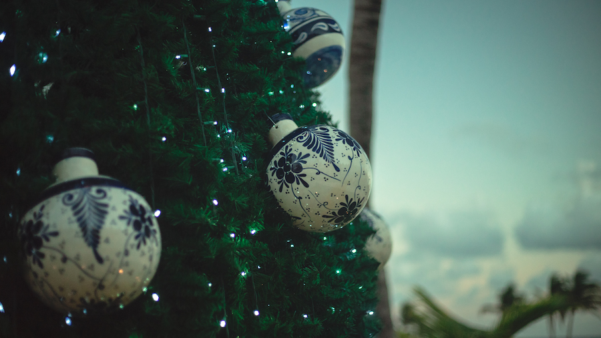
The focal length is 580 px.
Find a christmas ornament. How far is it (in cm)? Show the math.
Position in the image: (89, 240)
Opposite edges: (77, 148), (97, 311)
Size in pixels = √((97 − 77)² + (311 − 148)²) = 164 px
Actual size ≈ 23.6 cm
Depth = focal length × actual size ÷ size in pixels = 580 × 23.6 ÷ 164 = 83.5 cm
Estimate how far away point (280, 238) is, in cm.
125.6
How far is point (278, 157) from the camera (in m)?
1.175
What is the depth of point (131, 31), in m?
1.046
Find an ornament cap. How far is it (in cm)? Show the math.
Position in the image: (75, 165)
Opposite edges: (52, 172), (93, 159)
Size in pixels = √((93 − 52)² + (172 − 159)²) = 43 px
Actual size ≈ 6.8 cm
Depth = focal length × actual size ÷ size in pixels = 580 × 6.8 ÷ 43 = 91.7 cm
